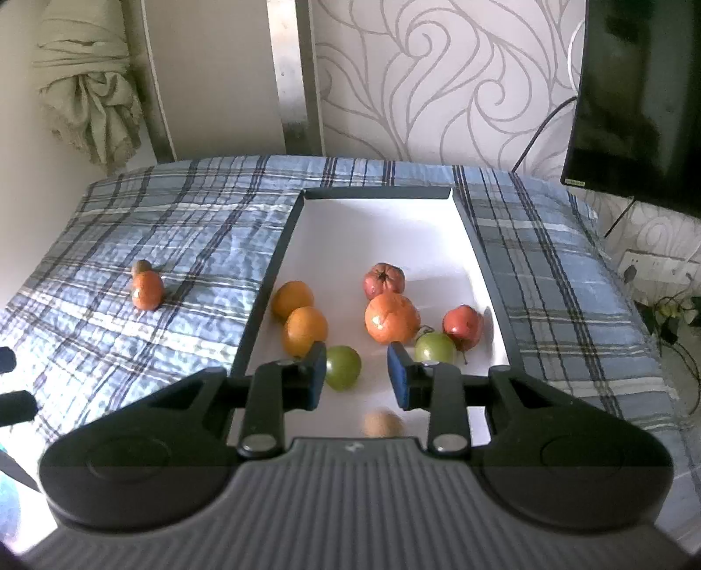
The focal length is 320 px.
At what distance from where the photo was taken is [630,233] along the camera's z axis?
1.855ft

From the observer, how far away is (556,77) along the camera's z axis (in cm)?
42.4

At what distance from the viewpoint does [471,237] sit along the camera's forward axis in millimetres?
287

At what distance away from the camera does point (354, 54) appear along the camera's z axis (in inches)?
19.02

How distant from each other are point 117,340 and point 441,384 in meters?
0.312

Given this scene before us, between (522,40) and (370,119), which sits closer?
(522,40)

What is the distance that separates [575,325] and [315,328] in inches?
8.87

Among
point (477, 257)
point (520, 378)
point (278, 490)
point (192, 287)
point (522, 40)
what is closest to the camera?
point (278, 490)

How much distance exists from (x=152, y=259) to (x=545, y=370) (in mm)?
429

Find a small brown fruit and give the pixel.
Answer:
(382, 425)

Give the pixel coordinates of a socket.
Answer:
(656,271)

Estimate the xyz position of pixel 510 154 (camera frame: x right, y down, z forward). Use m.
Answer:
(0.296, -0.221, 0.546)

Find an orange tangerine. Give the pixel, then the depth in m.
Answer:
(147, 290), 0.267 m

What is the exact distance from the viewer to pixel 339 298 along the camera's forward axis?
0.915ft

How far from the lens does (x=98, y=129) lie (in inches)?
18.27

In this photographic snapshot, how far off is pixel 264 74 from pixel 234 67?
0.066 meters

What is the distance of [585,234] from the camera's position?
0.367m

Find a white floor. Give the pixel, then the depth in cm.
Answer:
(380, 228), 35.0 cm

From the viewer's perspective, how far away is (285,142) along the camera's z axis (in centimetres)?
56.5

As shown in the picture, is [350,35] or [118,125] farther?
[118,125]

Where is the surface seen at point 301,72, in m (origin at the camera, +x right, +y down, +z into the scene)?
(-0.090, -0.328, 0.468)
